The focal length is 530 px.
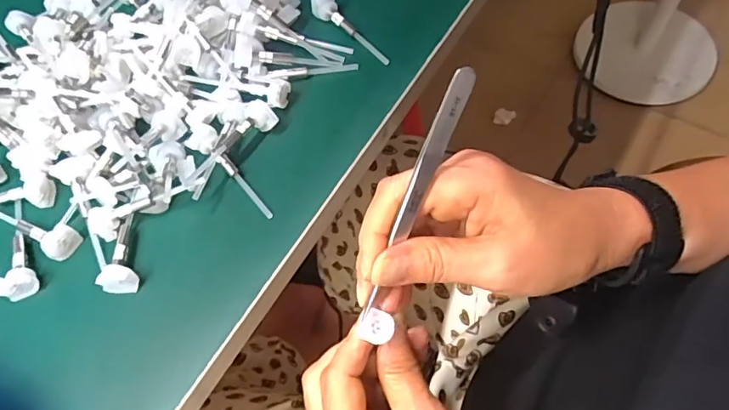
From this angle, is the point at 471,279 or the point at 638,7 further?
the point at 638,7

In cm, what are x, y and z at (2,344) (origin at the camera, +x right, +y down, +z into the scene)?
(-18.9, 7.3, 27.7)

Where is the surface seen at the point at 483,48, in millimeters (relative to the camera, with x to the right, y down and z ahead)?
(275, -361, 1231)

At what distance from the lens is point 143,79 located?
0.326 metres

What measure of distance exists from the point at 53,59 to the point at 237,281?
0.187 m

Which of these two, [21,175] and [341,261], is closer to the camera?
[21,175]

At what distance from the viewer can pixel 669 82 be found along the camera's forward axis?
112.0cm

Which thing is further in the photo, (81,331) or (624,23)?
(624,23)

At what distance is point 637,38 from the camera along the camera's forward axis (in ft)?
3.715

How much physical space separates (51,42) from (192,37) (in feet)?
0.295

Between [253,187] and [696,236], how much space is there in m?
0.243

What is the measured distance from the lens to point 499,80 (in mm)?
1247

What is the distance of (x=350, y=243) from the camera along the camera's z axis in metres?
0.637

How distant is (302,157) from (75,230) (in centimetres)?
13.3

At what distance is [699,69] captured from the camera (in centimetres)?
114.6

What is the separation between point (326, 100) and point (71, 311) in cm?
18.7

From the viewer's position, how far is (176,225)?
0.299m

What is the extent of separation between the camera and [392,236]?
0.247m

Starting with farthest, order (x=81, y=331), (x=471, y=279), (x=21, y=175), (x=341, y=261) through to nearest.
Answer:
(x=341, y=261)
(x=21, y=175)
(x=81, y=331)
(x=471, y=279)

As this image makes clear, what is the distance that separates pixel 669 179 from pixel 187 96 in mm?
281

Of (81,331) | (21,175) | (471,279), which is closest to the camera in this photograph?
(471,279)

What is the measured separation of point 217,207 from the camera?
0.302 meters

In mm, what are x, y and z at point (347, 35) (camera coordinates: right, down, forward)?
(-11, -111, 349)
